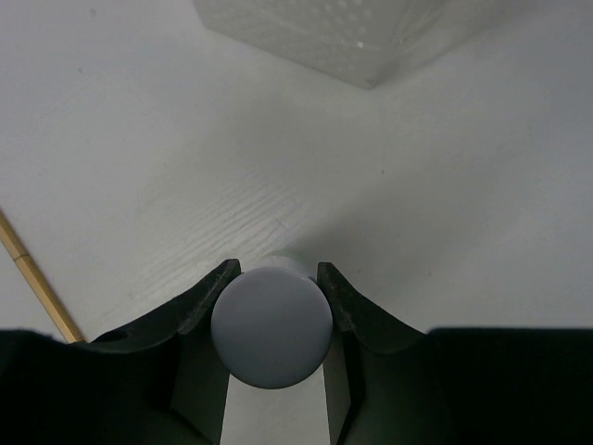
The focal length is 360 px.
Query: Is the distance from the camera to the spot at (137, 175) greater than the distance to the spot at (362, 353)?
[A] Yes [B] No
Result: A
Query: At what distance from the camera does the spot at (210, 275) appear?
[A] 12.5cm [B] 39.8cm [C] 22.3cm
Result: A
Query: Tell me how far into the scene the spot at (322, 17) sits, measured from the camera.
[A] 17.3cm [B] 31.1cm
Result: A
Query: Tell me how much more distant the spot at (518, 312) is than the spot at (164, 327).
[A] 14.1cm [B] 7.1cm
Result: A
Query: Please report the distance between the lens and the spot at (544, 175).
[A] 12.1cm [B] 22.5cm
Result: B
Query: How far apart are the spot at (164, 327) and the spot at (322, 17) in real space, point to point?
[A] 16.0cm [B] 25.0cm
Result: A
